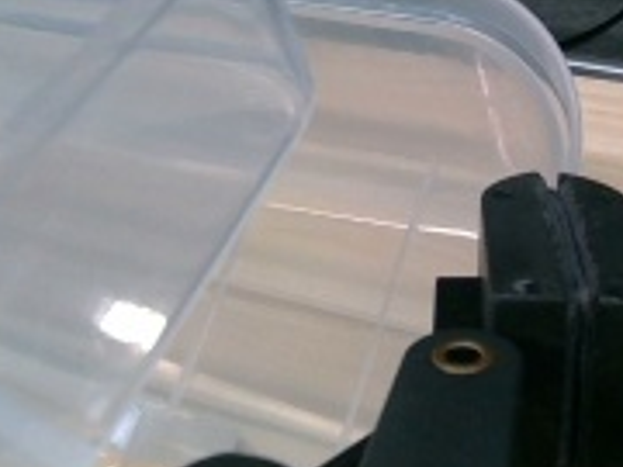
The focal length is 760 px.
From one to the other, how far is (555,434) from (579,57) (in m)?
1.266

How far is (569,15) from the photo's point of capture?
1282mm

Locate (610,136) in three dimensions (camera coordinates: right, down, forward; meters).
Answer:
(0.117, -0.038, 0.279)

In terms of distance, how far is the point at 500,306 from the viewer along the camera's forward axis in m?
0.075

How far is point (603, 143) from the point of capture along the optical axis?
278 millimetres

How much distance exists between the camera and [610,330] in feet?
0.235

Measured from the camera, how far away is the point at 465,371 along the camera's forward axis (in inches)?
2.68

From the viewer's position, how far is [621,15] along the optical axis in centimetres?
124.5

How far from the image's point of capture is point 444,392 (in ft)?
0.215

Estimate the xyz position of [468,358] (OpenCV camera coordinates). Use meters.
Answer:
(0.015, 0.012, 0.072)

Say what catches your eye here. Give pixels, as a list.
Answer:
- raised lid (1, 25)

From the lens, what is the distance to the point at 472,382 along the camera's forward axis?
0.066 metres
